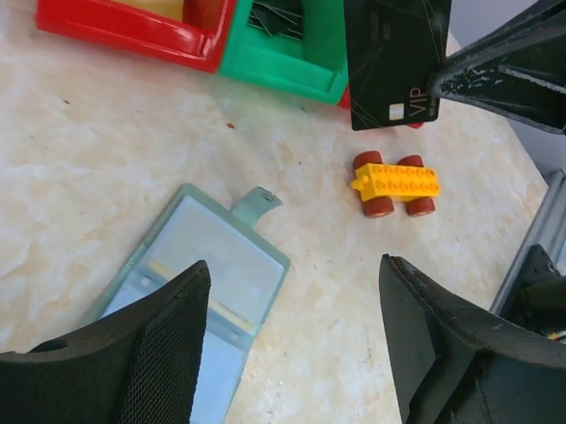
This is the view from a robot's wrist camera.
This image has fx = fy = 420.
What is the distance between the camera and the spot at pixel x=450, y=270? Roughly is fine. around 45 centimeters
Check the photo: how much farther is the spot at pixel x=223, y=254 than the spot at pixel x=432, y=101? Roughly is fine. around 6 centimeters
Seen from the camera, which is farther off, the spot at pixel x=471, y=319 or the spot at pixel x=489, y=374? the spot at pixel x=471, y=319
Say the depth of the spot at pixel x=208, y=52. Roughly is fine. around 31 centimeters
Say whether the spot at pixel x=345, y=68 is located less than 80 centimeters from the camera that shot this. yep
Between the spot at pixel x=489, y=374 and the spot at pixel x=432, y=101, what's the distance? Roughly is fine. around 20 centimeters
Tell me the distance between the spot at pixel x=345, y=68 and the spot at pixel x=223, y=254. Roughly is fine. around 20 centimeters
